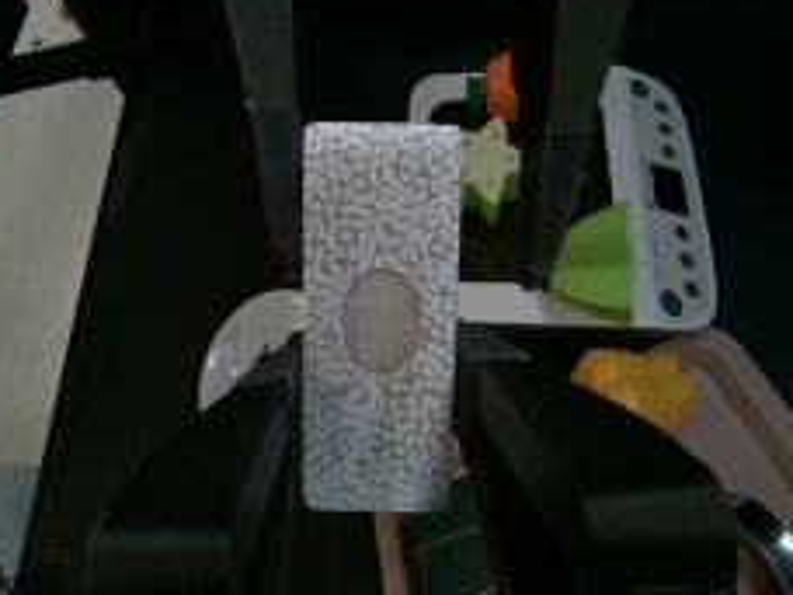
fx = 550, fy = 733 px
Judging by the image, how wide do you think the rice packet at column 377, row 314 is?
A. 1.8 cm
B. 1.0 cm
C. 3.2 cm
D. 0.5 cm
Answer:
C. 3.2 cm
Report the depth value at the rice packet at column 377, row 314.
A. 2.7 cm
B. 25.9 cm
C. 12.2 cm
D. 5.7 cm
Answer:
C. 12.2 cm
